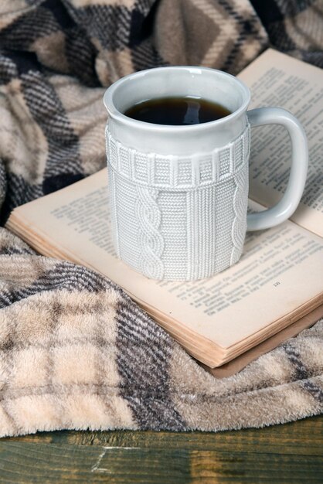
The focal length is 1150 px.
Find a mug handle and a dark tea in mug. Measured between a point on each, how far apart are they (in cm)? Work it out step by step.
Mug handle: pixel (296, 168), depth ≈ 73.1 cm
Dark tea in mug: pixel (177, 110), depth ≈ 71.0 cm
Difference in the image plane ≈ 8.3 cm
Depth difference = 73.1 - 71.0 = 2.1 cm
Straight-line distance = √(difference in the image plane² + depth difference²) = √(8.3² + 2.1²) = 8.6 cm
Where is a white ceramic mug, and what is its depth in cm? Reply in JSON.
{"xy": [189, 175], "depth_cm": 66.9}
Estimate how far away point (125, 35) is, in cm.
87.4
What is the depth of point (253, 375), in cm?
65.7
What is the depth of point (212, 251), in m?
0.71
